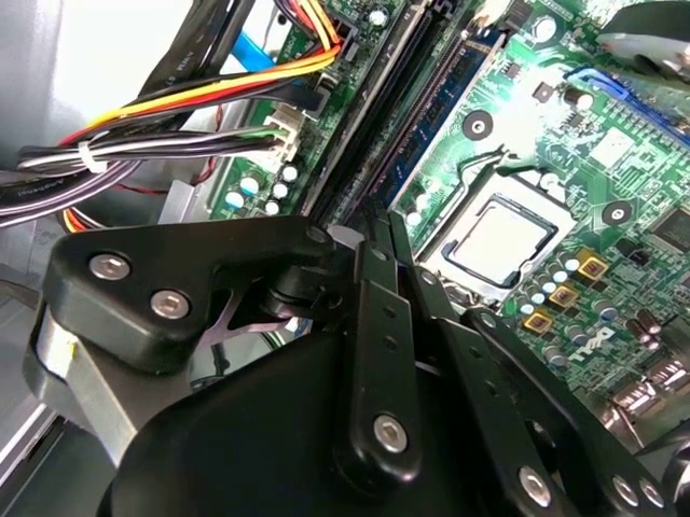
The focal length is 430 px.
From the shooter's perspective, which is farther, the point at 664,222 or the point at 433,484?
the point at 664,222

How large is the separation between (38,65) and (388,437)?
214 millimetres

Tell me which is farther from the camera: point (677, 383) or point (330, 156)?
point (677, 383)

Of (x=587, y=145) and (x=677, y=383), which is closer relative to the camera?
(x=587, y=145)

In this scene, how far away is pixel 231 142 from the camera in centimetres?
13.7

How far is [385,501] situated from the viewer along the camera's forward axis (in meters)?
0.061

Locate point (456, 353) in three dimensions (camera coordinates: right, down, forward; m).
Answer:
(0.024, 0.021, 0.091)

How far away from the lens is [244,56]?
0.124 metres

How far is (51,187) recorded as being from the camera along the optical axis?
130 millimetres

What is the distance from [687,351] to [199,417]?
0.241 meters

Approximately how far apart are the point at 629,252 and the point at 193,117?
20.3cm

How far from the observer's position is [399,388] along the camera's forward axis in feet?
0.242

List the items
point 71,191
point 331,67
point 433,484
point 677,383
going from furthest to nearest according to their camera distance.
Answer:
point 677,383 → point 331,67 → point 71,191 → point 433,484

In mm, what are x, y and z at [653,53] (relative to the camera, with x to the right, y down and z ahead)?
(80, -52, 109)

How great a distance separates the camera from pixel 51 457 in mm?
202

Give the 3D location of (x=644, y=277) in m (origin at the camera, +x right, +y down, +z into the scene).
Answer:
(0.142, 0.011, 0.199)

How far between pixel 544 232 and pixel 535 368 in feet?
0.309

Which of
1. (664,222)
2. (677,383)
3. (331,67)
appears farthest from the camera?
(677,383)

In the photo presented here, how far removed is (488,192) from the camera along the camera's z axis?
17.8 cm

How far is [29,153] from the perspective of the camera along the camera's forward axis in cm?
12.5

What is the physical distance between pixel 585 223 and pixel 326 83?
0.420 ft

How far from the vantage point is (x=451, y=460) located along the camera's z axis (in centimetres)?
7.3

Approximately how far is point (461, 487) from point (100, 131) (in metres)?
0.129
